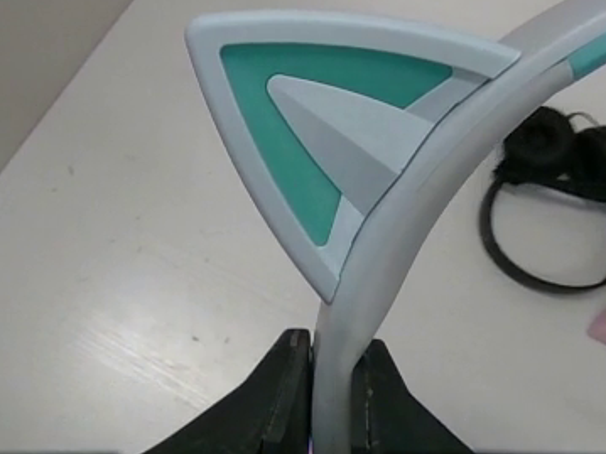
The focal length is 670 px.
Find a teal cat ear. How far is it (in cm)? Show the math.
Location: (324, 100)
Edge pixels: (213, 15), (407, 165)
Span in pixels = √((407 − 213)² + (165 − 15)²) = 245 px
Actual span ≈ 4.0 cm
Depth = focal length × actual span ÷ span in pixels = 670 × 4.0 ÷ 245 = 10.9 cm
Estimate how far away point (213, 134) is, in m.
0.604
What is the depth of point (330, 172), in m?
0.114
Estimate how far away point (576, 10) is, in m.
0.115
